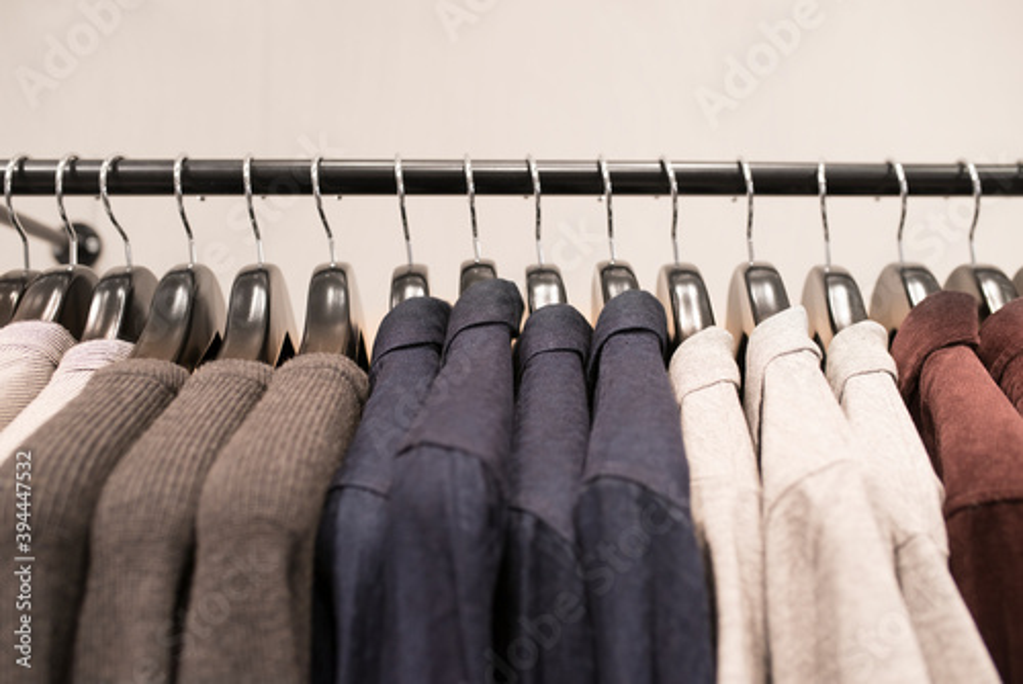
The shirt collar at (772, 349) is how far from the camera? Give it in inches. 27.8
